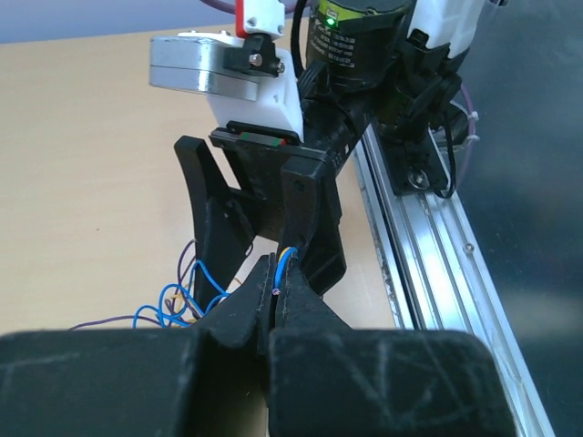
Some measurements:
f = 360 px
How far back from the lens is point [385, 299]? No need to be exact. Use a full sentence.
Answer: The camera is separated from point [385, 299] by 38 cm.
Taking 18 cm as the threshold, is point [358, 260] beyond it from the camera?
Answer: Yes.
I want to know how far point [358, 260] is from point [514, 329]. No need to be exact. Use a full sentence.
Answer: Taking depth into account, point [358, 260] and point [514, 329] are 18 cm apart.
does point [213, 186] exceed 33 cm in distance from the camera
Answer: No.
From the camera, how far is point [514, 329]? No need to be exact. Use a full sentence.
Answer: The distance between the lens and point [514, 329] is 37 cm.
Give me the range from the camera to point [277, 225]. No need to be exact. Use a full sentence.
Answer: The image puts point [277, 225] at a depth of 25 cm.
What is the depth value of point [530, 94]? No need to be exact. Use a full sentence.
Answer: Point [530, 94] is at a depth of 53 cm.
